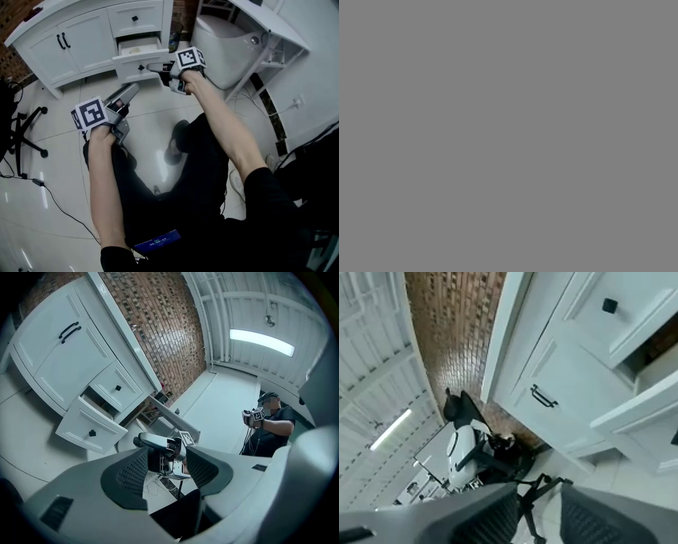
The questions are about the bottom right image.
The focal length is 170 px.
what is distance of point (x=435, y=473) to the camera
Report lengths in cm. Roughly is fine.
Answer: 315 cm.
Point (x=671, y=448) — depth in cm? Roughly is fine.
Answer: 22 cm.
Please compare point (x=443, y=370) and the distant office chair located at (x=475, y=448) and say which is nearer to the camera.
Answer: The distant office chair located at (x=475, y=448).
